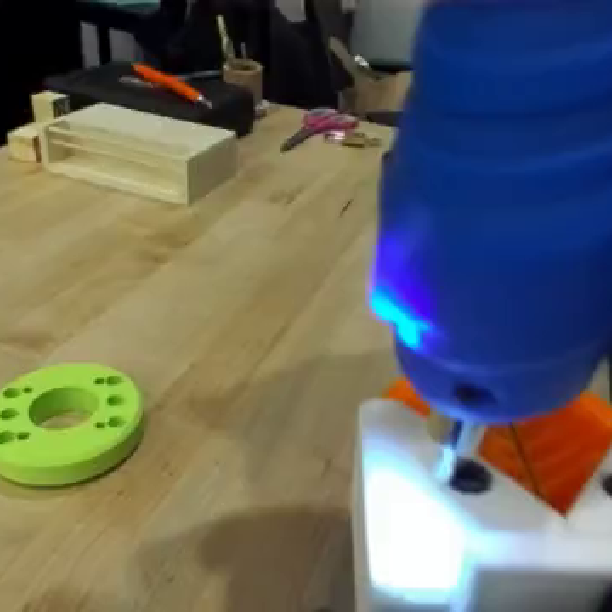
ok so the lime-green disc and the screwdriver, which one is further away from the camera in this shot lime-green disc
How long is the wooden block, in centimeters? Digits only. 21.8
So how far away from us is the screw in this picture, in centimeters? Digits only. 11.7
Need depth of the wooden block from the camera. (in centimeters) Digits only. 66.2
